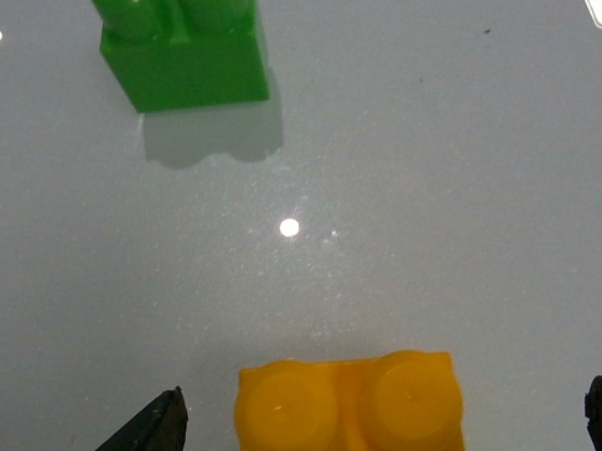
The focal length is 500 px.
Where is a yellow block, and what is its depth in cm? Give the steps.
Position in the image: (352, 415)
Endpoints: (234, 423), (462, 404)
Span in pixels = sqrt((462 - 234)**2 + (423 - 404)**2) = 229 px
True span ~ 6.0 cm
Depth = focal length * true span / span in pixels = 500 * 6.0 / 229 = 13.1 cm
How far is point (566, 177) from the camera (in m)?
0.225
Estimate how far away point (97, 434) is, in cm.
19.1
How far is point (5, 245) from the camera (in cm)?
22.5
